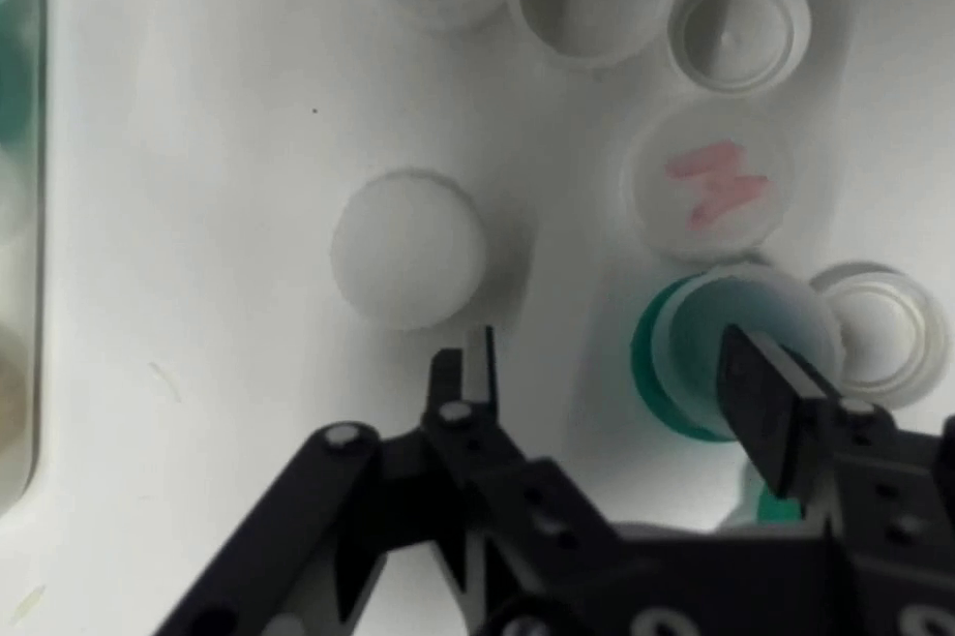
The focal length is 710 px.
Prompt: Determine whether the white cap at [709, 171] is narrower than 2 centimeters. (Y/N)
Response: N

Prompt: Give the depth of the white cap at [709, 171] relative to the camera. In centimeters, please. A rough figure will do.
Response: roughly 17 centimeters

